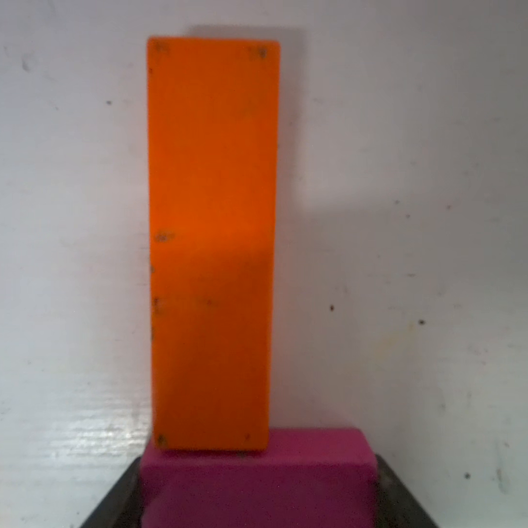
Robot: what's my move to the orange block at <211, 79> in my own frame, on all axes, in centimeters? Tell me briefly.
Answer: Head 0.9 centimeters to the left, 9.4 centimeters up and 1.8 centimeters forward.
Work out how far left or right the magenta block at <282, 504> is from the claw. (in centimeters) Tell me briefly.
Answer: For the magenta block at <282, 504>: 0.7 centimeters to the right.
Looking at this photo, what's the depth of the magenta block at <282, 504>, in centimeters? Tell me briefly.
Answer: 7.9 centimeters from the camera.
